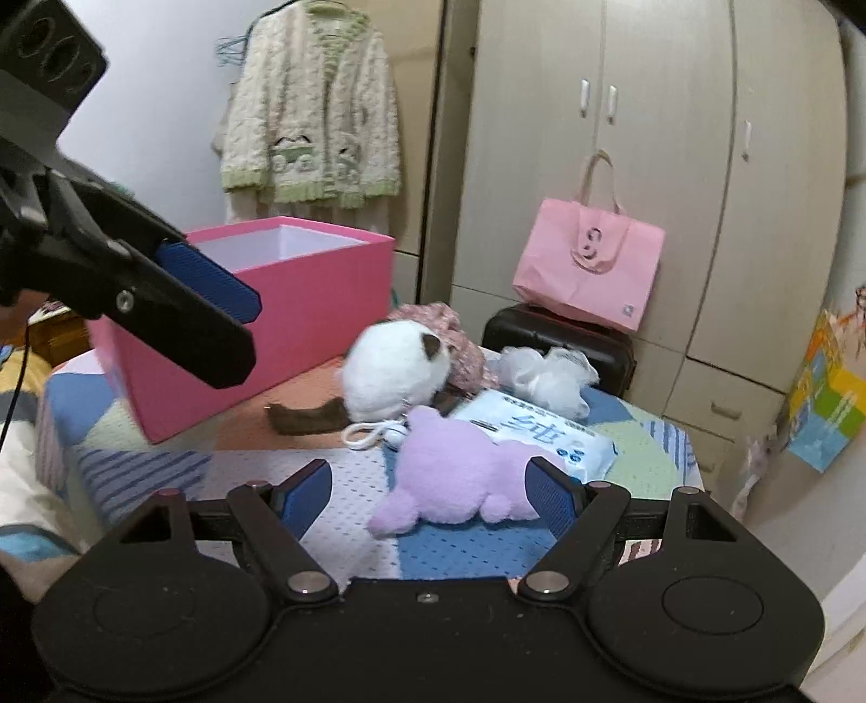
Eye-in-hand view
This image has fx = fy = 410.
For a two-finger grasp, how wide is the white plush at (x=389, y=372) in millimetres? 81 millimeters
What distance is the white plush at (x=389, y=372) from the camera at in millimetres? 282 millimeters
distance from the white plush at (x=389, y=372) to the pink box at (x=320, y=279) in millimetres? 121 millimeters
